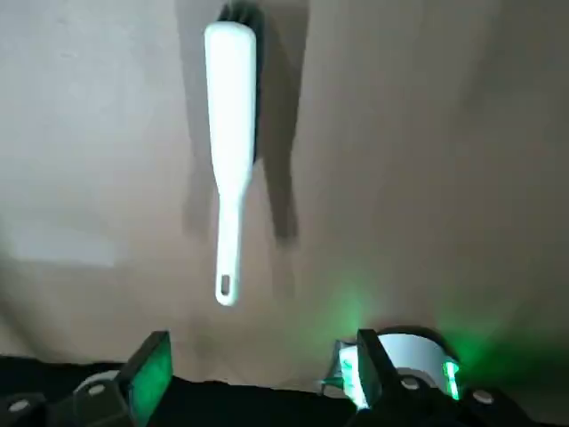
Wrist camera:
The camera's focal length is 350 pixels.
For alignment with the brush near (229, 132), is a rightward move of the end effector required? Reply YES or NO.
NO
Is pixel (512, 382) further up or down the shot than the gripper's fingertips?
down
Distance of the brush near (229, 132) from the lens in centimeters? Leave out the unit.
29.3
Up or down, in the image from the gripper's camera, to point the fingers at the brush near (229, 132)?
up
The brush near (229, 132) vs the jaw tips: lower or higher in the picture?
higher
